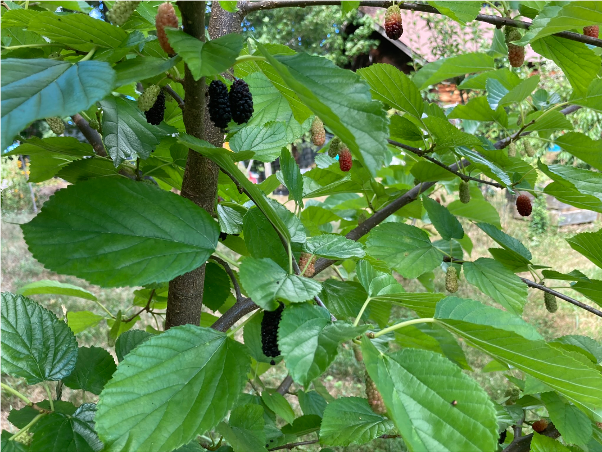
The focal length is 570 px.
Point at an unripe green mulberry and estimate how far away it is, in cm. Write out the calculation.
Pixel: (374, 397)
Edges: (366, 374), (380, 414)
Apparent size = √((380 − 366)² + (414 − 374)²) = 42 px
Real size ≈ 2.5 cm
Depth = focal length × real size ÷ apparent size = 570 × 2.5 ÷ 42 = 33.9 cm
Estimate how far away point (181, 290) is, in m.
0.39
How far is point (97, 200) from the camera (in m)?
0.30
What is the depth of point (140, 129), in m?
0.39
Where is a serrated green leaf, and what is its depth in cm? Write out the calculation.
Pixel: (121, 234)
Edges: (23, 230), (217, 236)
Apparent size = √((217 − 23)² + (236 − 230)²) = 194 px
Real size ≈ 10.2 cm
Depth = focal length × real size ÷ apparent size = 570 × 10.2 ÷ 194 = 30.0 cm
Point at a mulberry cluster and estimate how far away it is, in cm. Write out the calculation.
Pixel: (271, 332)
Edges: (270, 363), (278, 301)
Apparent size = √((278 − 270)² + (363 − 301)²) = 63 px
Real size ≈ 3.5 cm
Depth = focal length × real size ÷ apparent size = 570 × 3.5 ÷ 63 = 31.7 cm
